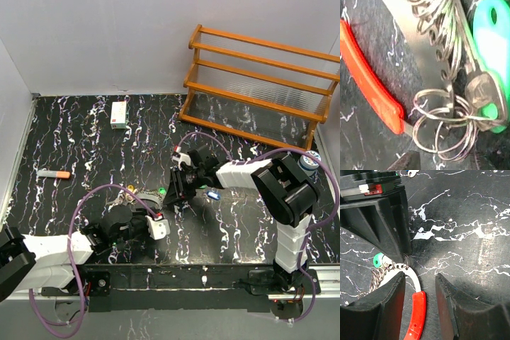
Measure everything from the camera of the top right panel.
### What is the depth value of the green-tagged key at (496, 55) in centimetres? Round it. Number only.
12

### What is the depth value of pixel (484, 131) in centimetres? Round it. Number only.
14

### What is the depth value of pixel (358, 107) in centimetres? Round it. Number only.
24

### What is the depth value of pixel (367, 65) in centimetres? Round it. Number only.
21

